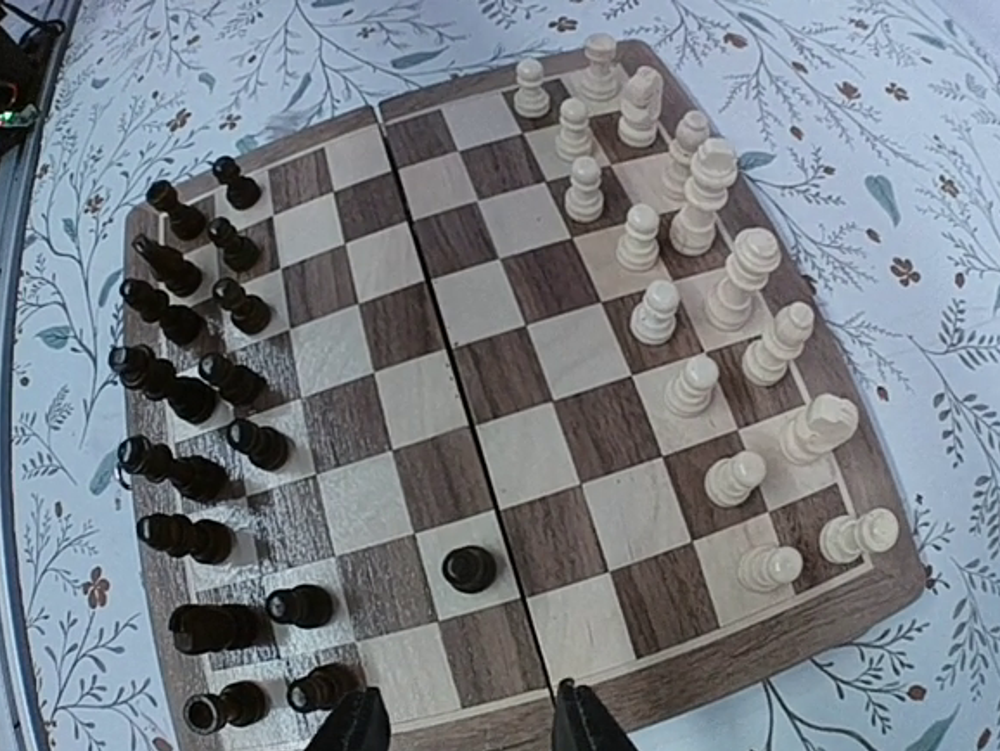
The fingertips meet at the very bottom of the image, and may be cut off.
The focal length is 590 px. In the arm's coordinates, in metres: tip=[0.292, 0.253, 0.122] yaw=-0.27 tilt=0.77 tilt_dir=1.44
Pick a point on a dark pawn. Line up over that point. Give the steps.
Dark pawn: at (187, 220)
Going straight down, the gripper lands at: (503, 660)
Gap right in the picture: about -0.137 m
Gap up in the picture: about 0.183 m
Picture right, in the arm's axes = (cos(yaw), sin(yaw)) = (cos(-0.27), sin(-0.27)) = (0.964, -0.267)
Picture up, in the arm's axes = (-sin(yaw), cos(yaw)) = (0.267, 0.964)
Move = gap right * picture right + gap up * picture up = -0.137 * (0.964, -0.267) + 0.183 * (0.267, 0.964) = (-0.083, 0.213) m
New position = tip + move = (0.292, 0.253) + (-0.083, 0.213) = (0.209, 0.466) m
Length of the move = sqrt((-0.083)^2 + 0.213^2) = 0.229 m
Lined up before moving (within 0.02 m)? 0.229 >= 0.02, so no
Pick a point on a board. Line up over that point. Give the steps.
Board: at (464, 397)
Going straight down, the gripper lands at: (503, 660)
Gap right in the picture: about -0.011 m
Gap up in the picture: about 0.090 m
Picture right, in the arm's axes = (cos(yaw), sin(yaw)) = (cos(-0.27), sin(-0.27)) = (0.964, -0.267)
Picture up, in the arm's axes = (-sin(yaw), cos(yaw)) = (0.267, 0.964)
Move = gap right * picture right + gap up * picture up = -0.011 * (0.964, -0.267) + 0.090 * (0.267, 0.964) = (0.013, 0.090) m
New position = tip + move = (0.292, 0.253) + (0.013, 0.090) = (0.305, 0.343) m
Length of the move = sqrt(0.013^2 + 0.090^2) = 0.091 m
Lined up before moving (within 0.02 m)? 0.091 >= 0.02, so no
